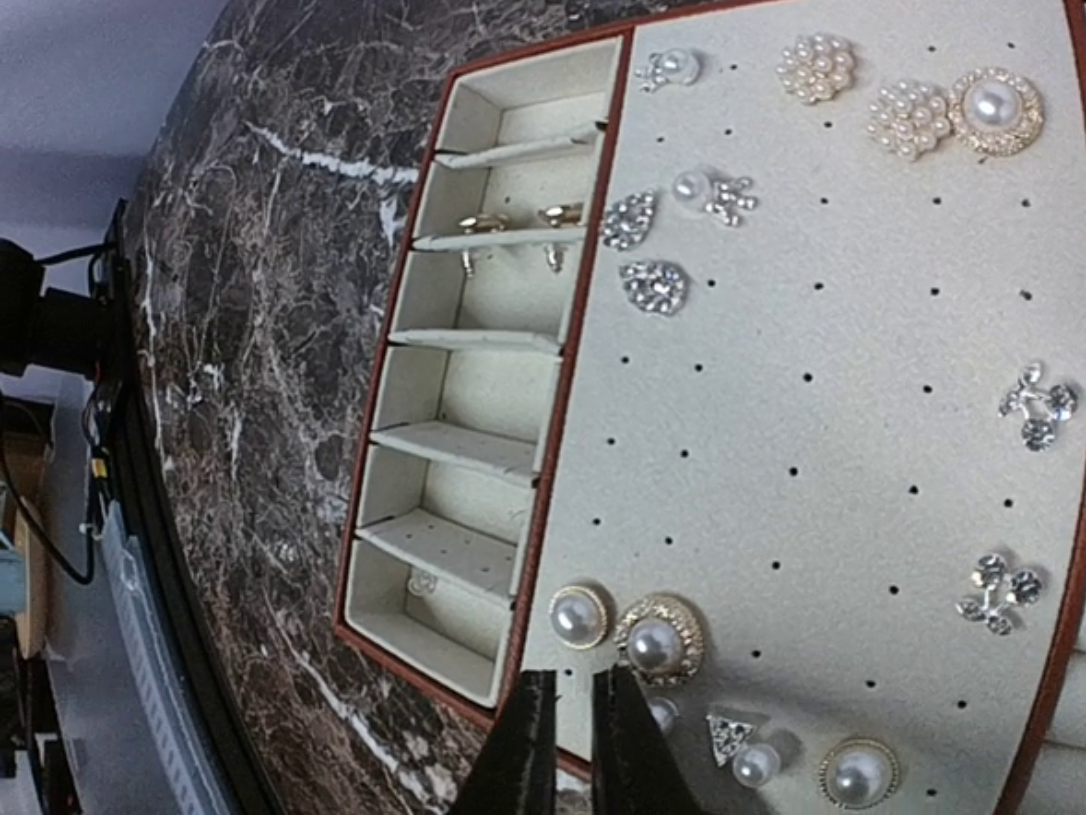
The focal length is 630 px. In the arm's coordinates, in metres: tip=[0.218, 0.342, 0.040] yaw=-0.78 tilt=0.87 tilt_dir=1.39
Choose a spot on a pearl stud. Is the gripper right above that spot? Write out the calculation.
Pearl stud: at (579, 616)
Where the gripper would land: (605, 683)
Error right in the image: about -0.005 m
Error up in the image: about 0.012 m
Image right, in the arm's axes = (cos(yaw), sin(yaw)) = (cos(-0.78), sin(-0.78)) = (0.711, -0.703)
Image up, in the arm's axes = (-sin(yaw), cos(yaw)) = (0.703, 0.711)
Move = error right * image right + error up * image up = -0.005 * (0.711, -0.703) + 0.012 * (0.703, 0.711) = (0.005, 0.012) m
Goal = tip + move = (0.218, 0.342) + (0.005, 0.012) = (0.223, 0.354) m
Length of the move = sqrt(0.005^2 + 0.012^2) = 0.013 m
Lined up (within 0.02 m)? 0.013 < 0.02, so yes
